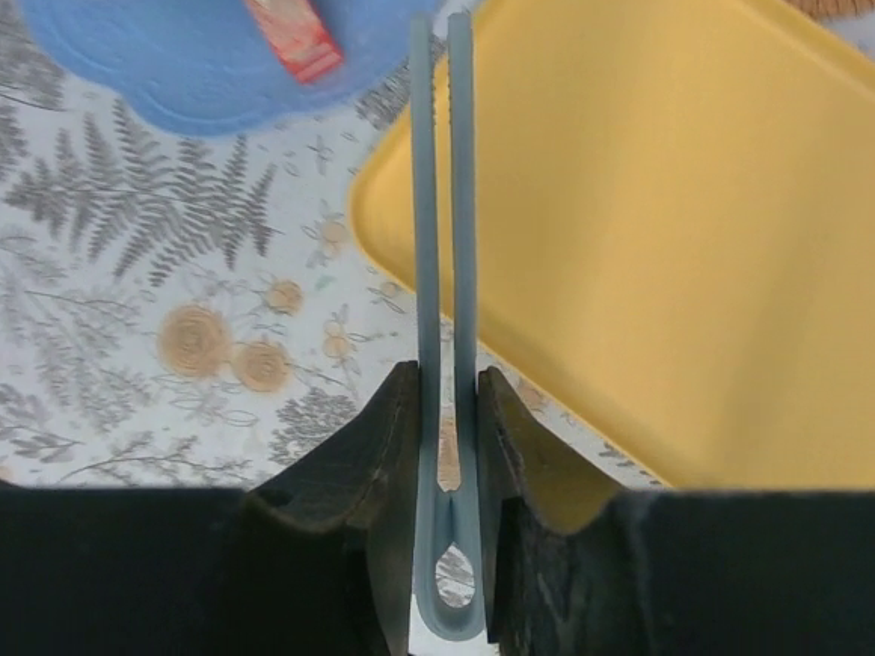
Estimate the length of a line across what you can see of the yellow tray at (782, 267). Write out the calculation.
Physical size ≈ 22.3 cm
Opposite edges: (590, 424), (849, 46)
Apparent size = √((849 − 590)² + (424 − 46)²) = 458 px
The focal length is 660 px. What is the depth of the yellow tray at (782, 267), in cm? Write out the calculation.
Distance from the camera = focal length × physical size / apparent size = 660 × 22.3 / 458 = 32.1 cm
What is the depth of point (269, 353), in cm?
35.0
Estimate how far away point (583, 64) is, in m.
0.33
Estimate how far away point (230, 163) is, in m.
0.35
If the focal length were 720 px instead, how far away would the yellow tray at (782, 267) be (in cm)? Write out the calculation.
Distance from the camera = focal length × physical size / apparent size = 720 × 22.3 / 458 = 35.1 cm
